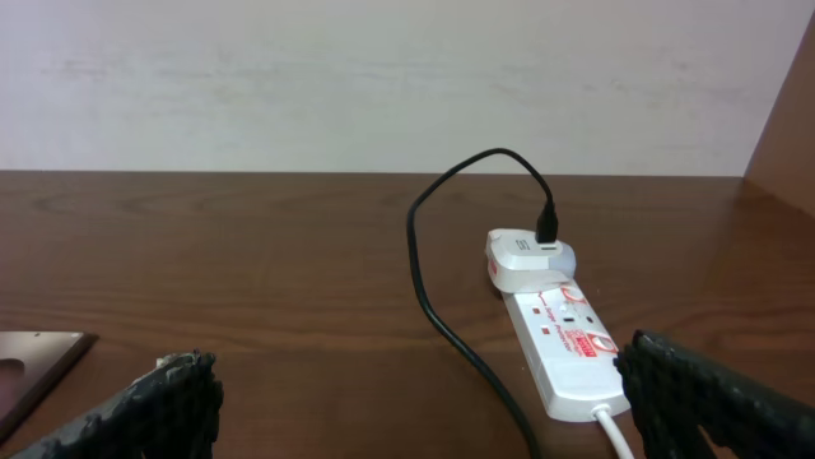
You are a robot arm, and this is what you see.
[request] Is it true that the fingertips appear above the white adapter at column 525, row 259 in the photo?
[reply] No.
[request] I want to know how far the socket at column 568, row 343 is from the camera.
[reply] About 11 inches.
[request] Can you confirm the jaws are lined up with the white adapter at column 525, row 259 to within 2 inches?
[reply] no
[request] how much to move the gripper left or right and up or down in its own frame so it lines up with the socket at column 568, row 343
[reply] The in-plane displacement from the gripper axis to the socket at column 568, row 343 amounts to 5 inches to the right and 5 inches down.
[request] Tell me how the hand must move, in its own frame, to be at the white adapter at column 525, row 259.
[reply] The gripper should go 4 inches to the right, 4 inches down and 9 inches forward.
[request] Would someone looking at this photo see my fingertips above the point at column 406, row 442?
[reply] Yes.
